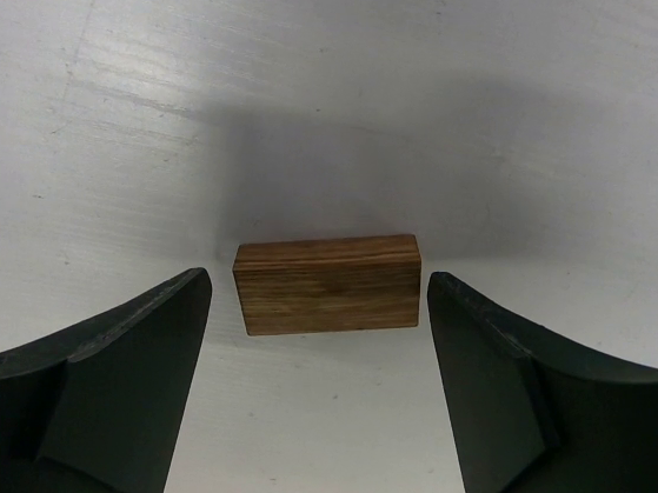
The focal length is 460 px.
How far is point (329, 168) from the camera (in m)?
0.14
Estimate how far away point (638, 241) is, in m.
0.16
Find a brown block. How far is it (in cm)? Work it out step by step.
Location: (357, 284)
Edge pixels: (238, 291), (419, 280)
Size in the image = √((419 - 238)² + (291 - 280)²) = 181 px
Real size ≈ 5.8 cm
Distance from the camera = focal length · real size / size in the image = 460 · 5.8 / 181 = 14.7 cm
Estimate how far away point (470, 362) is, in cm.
10.5
